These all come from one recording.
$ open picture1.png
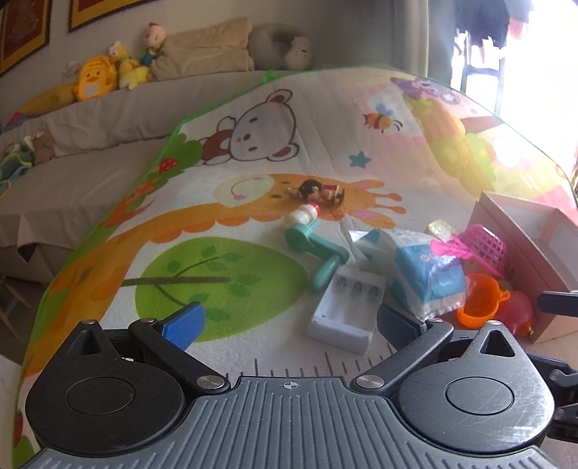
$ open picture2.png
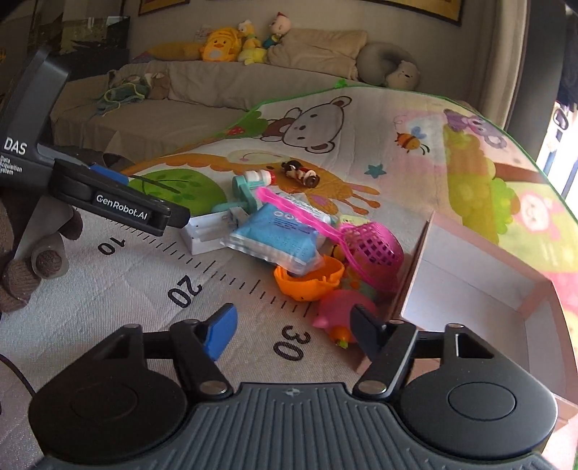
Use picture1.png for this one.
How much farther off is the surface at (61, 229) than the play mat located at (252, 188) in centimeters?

20.4

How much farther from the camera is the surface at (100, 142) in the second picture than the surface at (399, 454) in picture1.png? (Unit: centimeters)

99.0

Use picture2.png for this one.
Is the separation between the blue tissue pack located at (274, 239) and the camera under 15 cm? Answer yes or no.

no

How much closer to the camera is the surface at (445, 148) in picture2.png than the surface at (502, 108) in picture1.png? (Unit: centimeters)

136.4

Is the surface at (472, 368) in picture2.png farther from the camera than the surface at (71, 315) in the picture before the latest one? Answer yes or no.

no

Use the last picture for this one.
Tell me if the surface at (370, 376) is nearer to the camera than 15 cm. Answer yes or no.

yes

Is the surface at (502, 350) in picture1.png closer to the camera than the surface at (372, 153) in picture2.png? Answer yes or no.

yes

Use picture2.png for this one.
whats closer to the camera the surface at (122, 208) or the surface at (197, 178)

surface at (122, 208)

